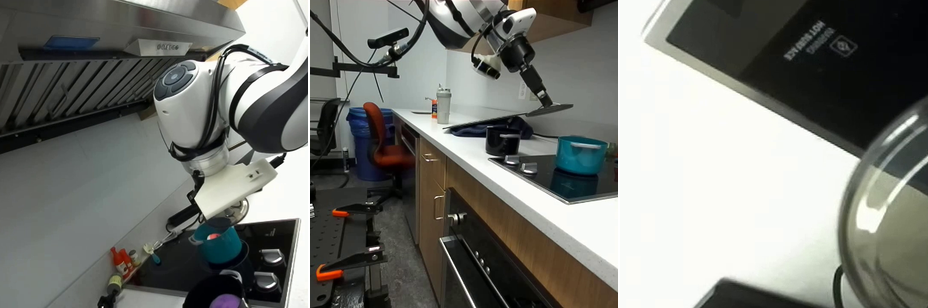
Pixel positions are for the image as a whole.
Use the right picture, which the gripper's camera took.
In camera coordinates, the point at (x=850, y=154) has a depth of 40.6 centimetres.
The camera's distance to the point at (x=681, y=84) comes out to 39.6 centimetres.
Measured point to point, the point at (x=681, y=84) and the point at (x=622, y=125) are 6.5 centimetres apart.
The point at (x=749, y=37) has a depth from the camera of 34.8 centimetres.
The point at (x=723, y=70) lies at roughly 37.1 centimetres from the camera.
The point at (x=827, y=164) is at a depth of 42.8 centimetres.
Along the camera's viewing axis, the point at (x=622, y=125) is 44.1 centimetres out.
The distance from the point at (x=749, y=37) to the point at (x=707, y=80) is 5.0 centimetres.
